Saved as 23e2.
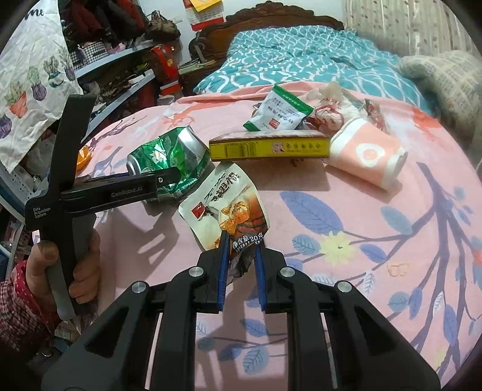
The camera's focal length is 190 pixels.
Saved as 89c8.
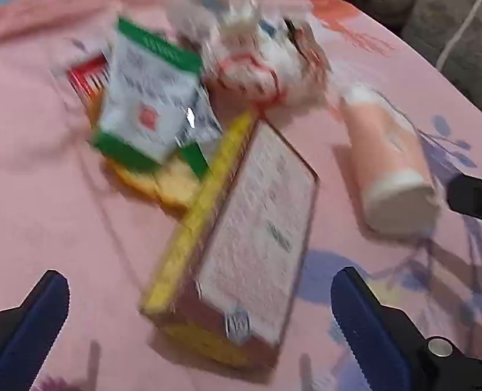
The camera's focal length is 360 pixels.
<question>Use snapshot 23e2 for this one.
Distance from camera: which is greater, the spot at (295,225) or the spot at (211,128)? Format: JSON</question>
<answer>{"estimate": "spot at (211,128)"}</answer>
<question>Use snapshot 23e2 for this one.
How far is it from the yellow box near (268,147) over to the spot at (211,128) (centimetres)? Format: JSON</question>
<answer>{"estimate_cm": 18.8}</answer>
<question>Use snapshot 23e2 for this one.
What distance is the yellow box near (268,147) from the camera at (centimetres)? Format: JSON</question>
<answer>{"estimate_cm": 17.3}</answer>
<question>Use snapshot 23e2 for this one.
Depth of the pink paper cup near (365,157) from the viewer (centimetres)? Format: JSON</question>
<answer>{"estimate_cm": 16.2}</answer>
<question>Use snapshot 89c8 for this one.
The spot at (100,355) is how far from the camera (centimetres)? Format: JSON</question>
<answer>{"estimate_cm": 14.1}</answer>
